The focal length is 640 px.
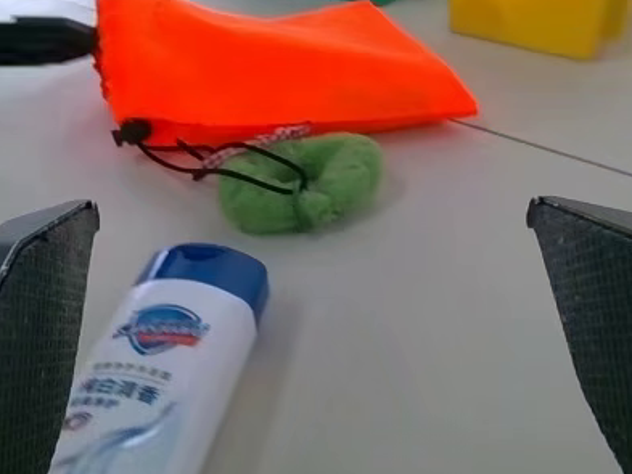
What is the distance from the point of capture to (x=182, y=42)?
0.321m

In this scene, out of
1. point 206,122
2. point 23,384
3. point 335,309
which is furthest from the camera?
point 206,122

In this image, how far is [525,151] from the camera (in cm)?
32.5

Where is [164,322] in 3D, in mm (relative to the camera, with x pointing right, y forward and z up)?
(-47, 195, -26)

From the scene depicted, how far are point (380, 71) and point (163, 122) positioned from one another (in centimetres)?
11.6

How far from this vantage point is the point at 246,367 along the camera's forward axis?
0.720ft

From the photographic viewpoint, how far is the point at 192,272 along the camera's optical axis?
0.704ft

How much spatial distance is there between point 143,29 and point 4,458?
0.293 metres

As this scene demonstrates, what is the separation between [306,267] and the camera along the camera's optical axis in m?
0.256

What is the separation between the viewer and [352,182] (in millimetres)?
277

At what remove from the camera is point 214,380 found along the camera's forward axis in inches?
7.36

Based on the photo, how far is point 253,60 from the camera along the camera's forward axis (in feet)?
1.057

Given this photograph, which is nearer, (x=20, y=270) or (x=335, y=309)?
(x=20, y=270)

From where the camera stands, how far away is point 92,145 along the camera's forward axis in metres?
0.334

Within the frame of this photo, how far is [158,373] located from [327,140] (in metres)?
0.145

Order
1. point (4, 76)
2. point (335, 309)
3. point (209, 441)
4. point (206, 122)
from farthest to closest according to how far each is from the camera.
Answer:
point (4, 76), point (206, 122), point (335, 309), point (209, 441)

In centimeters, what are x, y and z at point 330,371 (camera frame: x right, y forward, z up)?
(0.4, 21.7, -4.4)

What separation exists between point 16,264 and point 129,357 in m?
0.119

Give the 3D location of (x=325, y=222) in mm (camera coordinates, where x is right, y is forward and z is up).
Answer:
(4, 273, 6)

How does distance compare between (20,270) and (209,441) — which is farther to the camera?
(209,441)

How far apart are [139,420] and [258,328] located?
0.072 m

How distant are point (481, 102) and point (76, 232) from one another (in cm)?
31.8

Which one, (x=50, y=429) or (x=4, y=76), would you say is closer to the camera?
(x=50, y=429)
